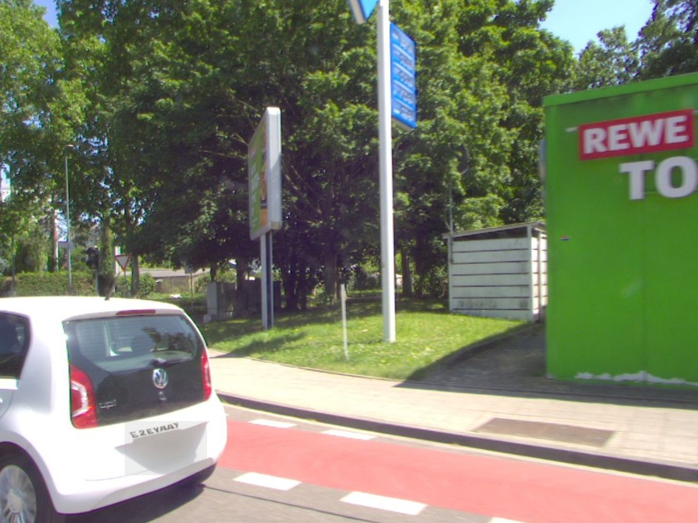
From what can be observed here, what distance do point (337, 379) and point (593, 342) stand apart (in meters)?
3.64

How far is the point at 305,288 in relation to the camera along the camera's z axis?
89.7ft

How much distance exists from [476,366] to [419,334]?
11.6 feet

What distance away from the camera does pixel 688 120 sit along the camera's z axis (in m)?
7.96

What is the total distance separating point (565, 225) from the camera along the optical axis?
28.5ft

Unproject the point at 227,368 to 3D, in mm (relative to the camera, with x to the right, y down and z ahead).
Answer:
(-907, 763, 4503)

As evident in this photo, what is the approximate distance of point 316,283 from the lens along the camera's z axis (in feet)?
89.3

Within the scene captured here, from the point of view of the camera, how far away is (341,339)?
42.9ft

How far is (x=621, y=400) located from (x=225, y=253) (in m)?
18.7

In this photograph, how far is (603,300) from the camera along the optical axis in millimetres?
8483

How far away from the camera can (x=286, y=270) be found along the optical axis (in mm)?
27191

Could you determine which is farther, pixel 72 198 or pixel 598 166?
pixel 72 198

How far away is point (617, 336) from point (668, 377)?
0.74 meters

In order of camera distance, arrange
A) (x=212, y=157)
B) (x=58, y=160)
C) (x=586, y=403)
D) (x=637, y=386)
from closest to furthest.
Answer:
(x=586, y=403)
(x=637, y=386)
(x=212, y=157)
(x=58, y=160)

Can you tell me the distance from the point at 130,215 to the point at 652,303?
45.3 meters

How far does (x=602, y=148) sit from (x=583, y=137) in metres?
0.28

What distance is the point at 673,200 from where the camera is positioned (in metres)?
8.13

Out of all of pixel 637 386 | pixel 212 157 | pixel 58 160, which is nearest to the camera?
pixel 637 386

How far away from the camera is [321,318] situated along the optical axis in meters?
17.7

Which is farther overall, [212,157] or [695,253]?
[212,157]

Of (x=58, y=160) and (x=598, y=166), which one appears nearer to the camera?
(x=598, y=166)

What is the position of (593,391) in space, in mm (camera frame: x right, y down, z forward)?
(3092, 1613, 8144)

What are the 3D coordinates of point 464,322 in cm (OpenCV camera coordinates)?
(275, 142, 1509)
